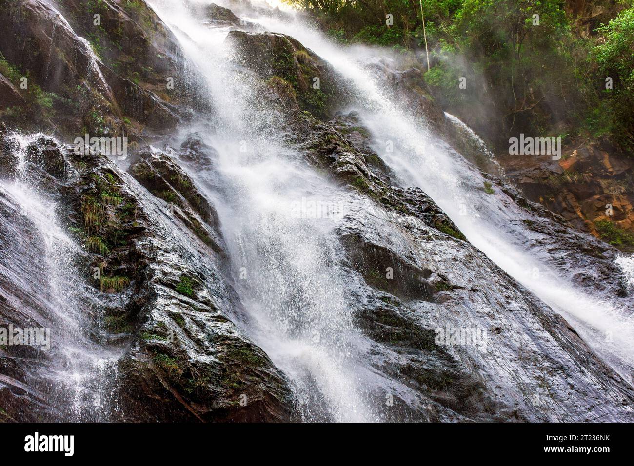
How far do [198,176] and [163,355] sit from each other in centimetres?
721

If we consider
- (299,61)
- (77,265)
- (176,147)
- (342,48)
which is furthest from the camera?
(342,48)

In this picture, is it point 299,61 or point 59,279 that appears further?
point 299,61

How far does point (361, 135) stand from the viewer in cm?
1700

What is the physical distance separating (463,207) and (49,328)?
13064mm

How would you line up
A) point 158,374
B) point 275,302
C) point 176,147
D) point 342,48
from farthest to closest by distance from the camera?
1. point 342,48
2. point 176,147
3. point 275,302
4. point 158,374

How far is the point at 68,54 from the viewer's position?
12.7 m

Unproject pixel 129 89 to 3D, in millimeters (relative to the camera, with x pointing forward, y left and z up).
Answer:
(14352, 6018, 4609)

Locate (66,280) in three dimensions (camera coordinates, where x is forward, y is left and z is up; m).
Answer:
(6.59, 3.70, -0.69)

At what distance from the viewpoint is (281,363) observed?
23.7 ft

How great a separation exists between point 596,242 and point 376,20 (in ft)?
65.5

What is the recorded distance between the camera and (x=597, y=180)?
18.9 m

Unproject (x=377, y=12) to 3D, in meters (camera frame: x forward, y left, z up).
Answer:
(27.59, -3.75, 13.62)

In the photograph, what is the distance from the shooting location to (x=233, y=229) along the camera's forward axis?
10391 millimetres

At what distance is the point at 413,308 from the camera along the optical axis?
8609 millimetres

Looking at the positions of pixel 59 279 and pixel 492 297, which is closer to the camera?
pixel 59 279

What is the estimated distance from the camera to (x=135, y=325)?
20.9ft

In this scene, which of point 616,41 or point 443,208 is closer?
point 443,208

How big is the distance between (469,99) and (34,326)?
2240 centimetres

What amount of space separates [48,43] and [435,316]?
12.5 meters

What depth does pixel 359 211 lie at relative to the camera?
1020 centimetres

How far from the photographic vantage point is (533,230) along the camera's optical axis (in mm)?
14609

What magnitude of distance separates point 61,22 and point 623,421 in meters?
16.5
